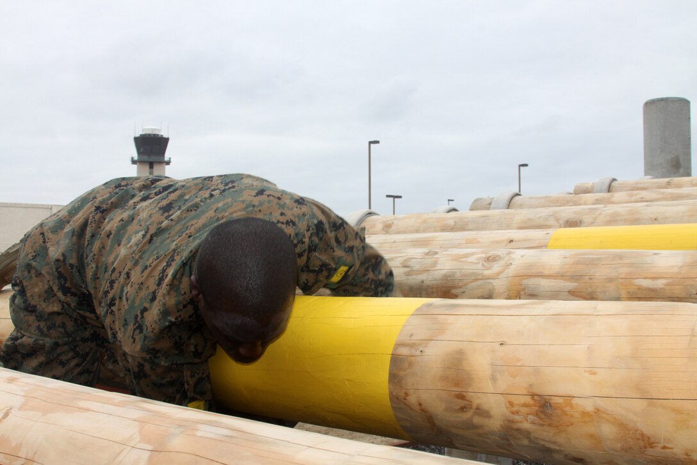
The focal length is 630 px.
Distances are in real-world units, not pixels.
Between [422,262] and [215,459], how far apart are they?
1.98m

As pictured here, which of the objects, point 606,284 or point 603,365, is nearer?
point 603,365

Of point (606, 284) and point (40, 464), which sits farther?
point (606, 284)

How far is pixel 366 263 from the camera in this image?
235 centimetres

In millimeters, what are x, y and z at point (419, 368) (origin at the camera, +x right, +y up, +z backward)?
(178, -341, -1584)

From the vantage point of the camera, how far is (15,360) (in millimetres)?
2377

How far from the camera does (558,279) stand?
2549 mm

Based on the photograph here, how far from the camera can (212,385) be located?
203cm

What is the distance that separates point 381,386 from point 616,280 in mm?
1241

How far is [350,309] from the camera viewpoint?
1.84 meters

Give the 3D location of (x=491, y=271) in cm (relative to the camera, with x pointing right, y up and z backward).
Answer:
(63, -17, -279)

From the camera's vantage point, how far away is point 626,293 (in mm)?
2389

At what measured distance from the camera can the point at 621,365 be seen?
1344 mm

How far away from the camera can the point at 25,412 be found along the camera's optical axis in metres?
1.59

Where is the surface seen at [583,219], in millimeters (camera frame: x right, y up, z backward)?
(1542, 88, -4133)

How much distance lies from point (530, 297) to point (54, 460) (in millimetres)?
1872

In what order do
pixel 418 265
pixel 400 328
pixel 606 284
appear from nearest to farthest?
pixel 400 328, pixel 606 284, pixel 418 265

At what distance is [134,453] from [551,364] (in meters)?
0.92

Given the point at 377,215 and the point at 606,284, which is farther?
the point at 377,215

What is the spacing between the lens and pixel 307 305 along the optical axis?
195cm

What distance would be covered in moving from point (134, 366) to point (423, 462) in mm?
1160

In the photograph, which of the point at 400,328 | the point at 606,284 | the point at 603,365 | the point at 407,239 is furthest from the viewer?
the point at 407,239

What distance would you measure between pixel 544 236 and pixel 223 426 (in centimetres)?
244
